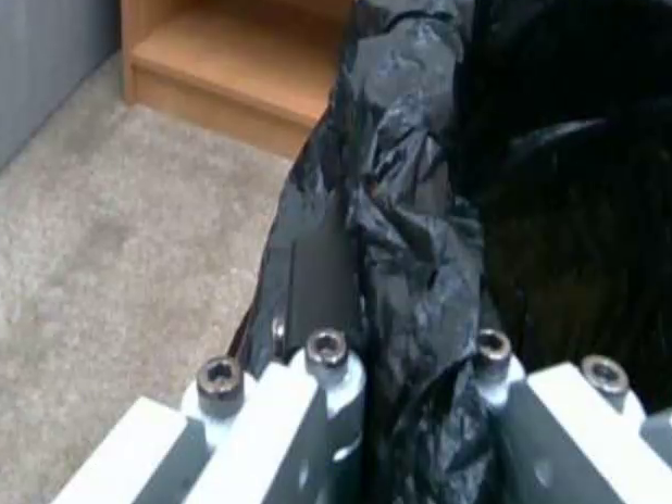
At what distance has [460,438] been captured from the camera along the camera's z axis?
0.09 metres

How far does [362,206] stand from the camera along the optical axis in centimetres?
11.0

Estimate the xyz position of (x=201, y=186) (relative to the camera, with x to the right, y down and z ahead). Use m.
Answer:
(-0.182, -0.068, 0.719)

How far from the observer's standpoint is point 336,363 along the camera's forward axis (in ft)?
0.31

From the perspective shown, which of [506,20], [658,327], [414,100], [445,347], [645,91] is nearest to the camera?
[445,347]

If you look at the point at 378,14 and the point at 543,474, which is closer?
the point at 543,474

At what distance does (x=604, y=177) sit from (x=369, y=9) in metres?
0.13

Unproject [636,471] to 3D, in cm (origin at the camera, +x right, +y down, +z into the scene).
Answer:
(3.9, 2.1, 7.1)

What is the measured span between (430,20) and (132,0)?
2.314 feet

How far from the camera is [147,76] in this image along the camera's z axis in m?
0.78

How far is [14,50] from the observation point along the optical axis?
2.032ft

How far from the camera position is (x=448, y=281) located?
0.333 ft

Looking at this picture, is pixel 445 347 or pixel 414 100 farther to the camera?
pixel 414 100

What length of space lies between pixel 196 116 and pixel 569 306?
66.6 centimetres

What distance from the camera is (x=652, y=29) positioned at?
0.18m

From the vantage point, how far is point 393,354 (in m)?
0.10

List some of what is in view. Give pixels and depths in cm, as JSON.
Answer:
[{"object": "crinkled liner", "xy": [413, 268], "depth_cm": 10.4}]

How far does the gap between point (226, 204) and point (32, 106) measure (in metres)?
0.27
